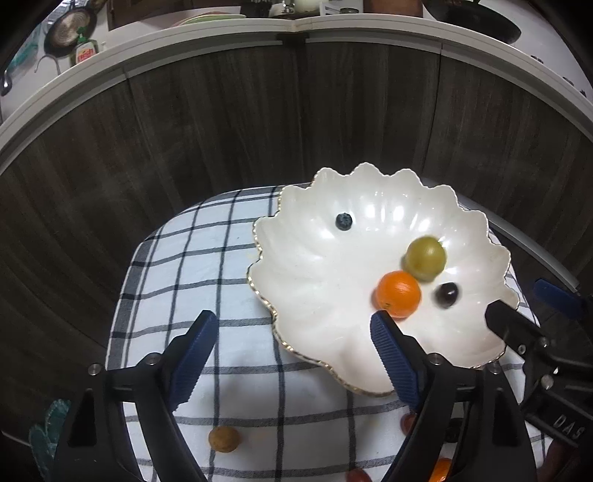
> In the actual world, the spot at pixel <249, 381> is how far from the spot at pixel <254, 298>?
They're about 0.093 metres apart.
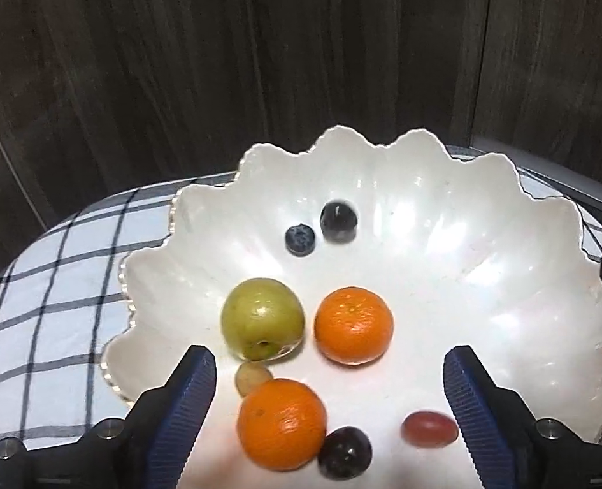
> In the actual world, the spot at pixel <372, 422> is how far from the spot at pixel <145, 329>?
They're about 0.135 metres apart.
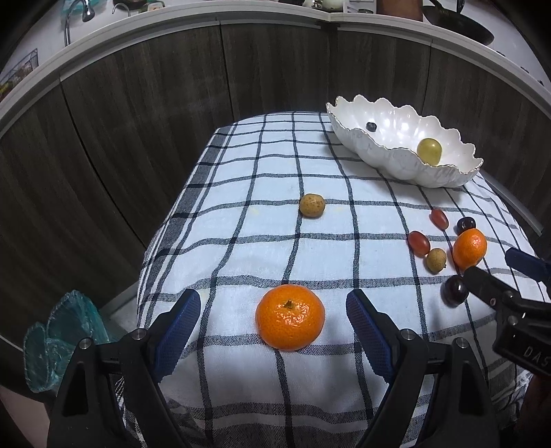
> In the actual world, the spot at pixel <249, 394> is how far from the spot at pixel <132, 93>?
They're about 0.551 metres apart.
